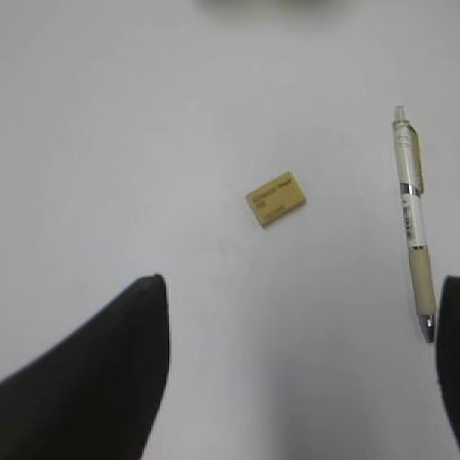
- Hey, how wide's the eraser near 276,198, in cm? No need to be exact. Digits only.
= 2
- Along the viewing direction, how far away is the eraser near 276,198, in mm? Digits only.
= 337
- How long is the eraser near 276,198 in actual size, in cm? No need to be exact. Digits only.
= 3
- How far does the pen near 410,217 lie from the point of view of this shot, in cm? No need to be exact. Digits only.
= 34
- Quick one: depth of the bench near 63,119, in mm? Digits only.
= 359
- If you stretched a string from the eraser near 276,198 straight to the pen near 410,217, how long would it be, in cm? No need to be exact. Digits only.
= 8
